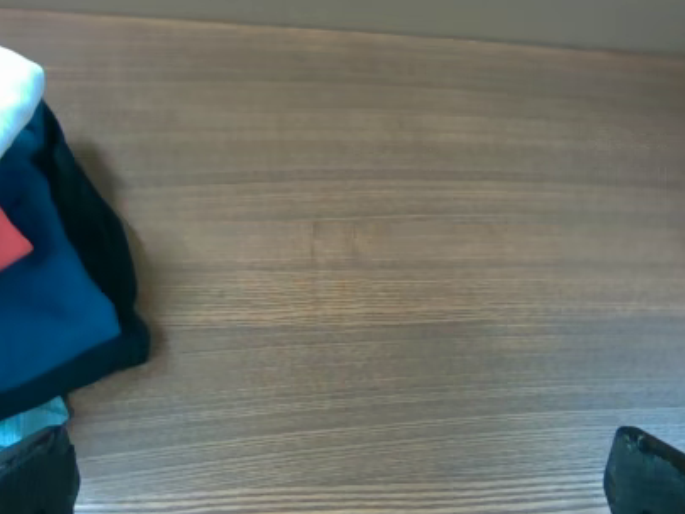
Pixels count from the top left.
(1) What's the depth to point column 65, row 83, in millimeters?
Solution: about 530 mm
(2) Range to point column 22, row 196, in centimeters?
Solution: about 33.6 cm
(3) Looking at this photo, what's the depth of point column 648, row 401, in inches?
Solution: about 17.1 in
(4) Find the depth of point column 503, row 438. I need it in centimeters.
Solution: about 40.0 cm
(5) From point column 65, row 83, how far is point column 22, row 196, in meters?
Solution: about 0.244 m
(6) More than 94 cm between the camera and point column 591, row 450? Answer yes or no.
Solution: no
